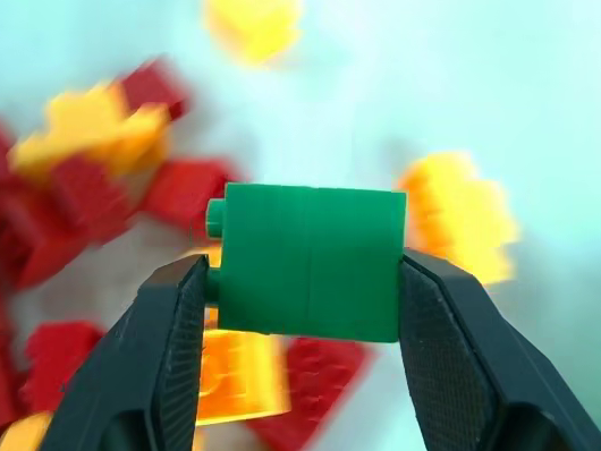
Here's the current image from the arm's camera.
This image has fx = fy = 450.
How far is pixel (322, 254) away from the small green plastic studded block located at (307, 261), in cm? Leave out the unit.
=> 0.3
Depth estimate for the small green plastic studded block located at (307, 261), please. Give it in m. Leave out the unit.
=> 0.094
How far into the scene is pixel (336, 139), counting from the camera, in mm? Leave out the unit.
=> 202
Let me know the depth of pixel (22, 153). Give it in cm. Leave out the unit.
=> 14.8
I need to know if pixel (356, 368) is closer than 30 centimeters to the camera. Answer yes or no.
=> Yes.
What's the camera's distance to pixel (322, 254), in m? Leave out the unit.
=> 0.094
